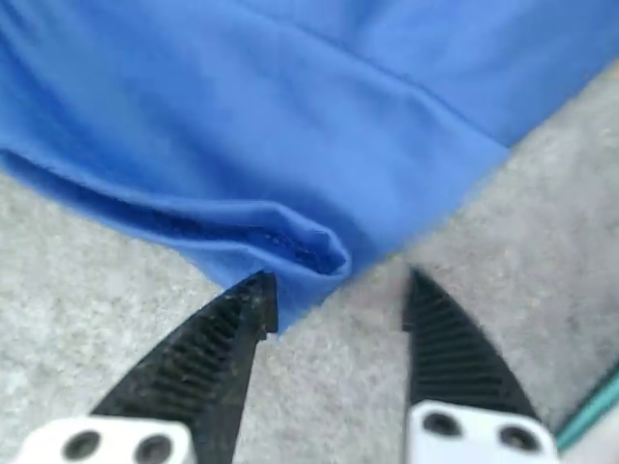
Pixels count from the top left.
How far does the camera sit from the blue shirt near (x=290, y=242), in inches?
Roughly 5.2 in from the viewpoint.

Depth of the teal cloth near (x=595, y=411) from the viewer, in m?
I'd estimate 0.155 m.

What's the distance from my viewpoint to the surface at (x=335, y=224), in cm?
Estimated at 12.8 cm.

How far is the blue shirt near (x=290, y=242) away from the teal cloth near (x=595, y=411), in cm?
About 12.5 cm, straight-line.

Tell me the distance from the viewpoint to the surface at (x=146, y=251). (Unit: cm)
About 13.6 cm from the camera.

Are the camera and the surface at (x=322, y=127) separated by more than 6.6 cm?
yes

